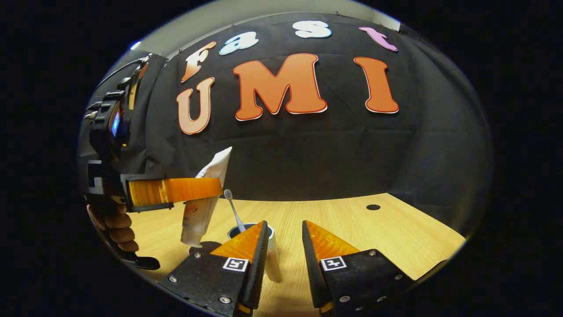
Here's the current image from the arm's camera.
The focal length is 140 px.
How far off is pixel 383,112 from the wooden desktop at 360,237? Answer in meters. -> 0.638 meters.
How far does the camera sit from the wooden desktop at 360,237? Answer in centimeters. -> 33.3 centimeters.
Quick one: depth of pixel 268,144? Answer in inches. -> 25.5 inches.
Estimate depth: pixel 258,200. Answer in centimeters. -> 73.8 centimeters.
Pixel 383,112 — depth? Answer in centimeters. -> 53.3 centimeters.
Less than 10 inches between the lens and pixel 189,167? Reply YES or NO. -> NO.
